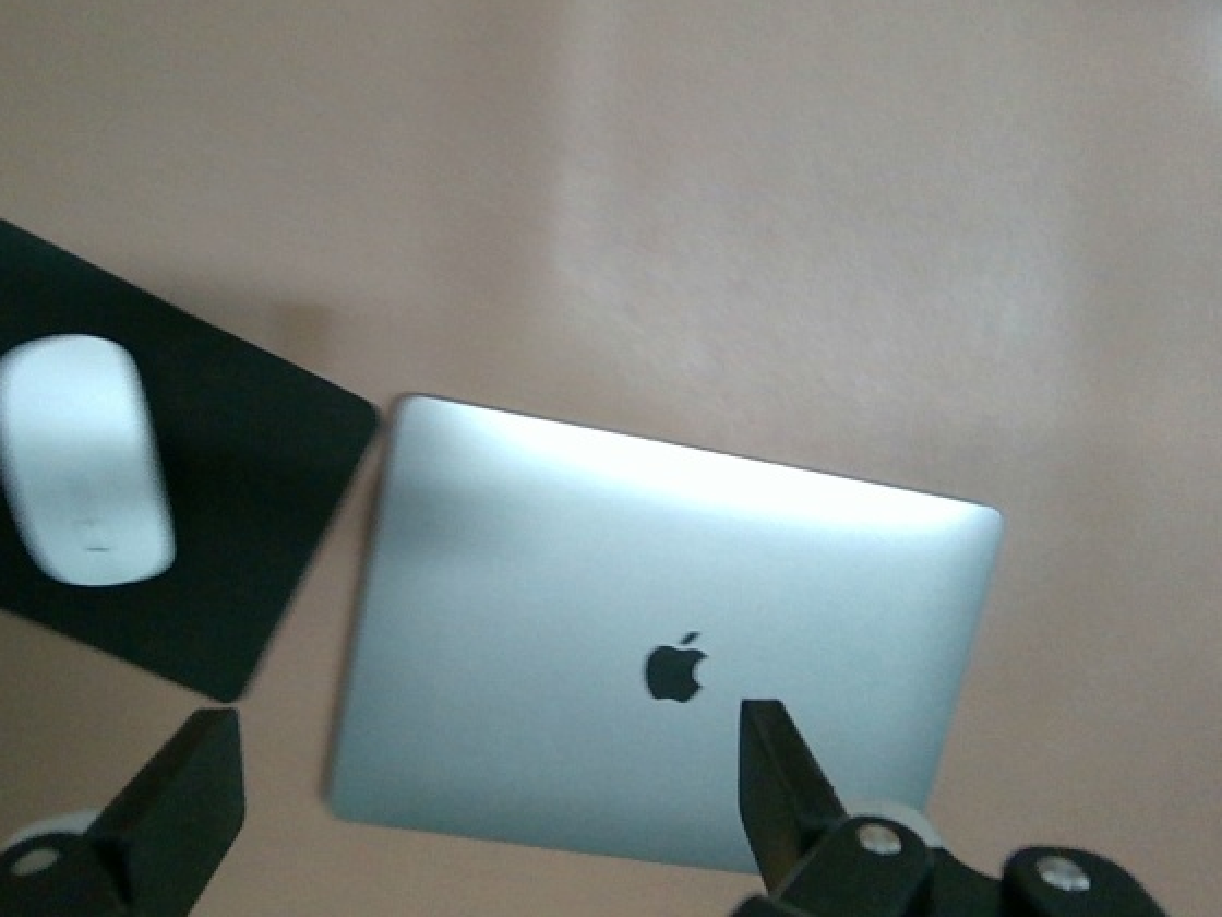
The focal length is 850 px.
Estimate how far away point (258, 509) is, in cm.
38.9
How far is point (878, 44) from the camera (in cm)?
39.2
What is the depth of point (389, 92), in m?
0.37
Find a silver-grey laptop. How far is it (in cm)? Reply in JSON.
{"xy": [581, 594], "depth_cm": 40.4}
